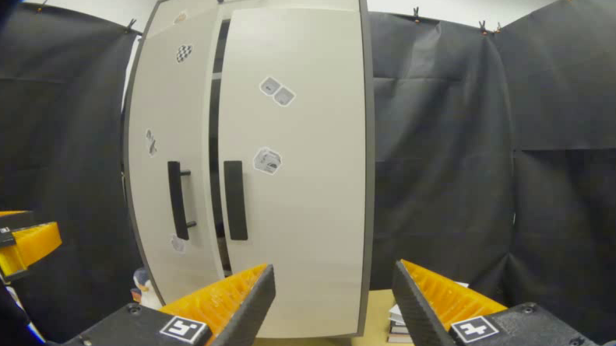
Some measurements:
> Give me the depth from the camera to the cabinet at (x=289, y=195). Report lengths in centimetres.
~41.9 cm
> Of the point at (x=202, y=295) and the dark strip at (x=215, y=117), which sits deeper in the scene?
The dark strip at (x=215, y=117)
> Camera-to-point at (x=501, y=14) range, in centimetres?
~78.3 cm
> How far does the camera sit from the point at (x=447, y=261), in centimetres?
~97.1 cm
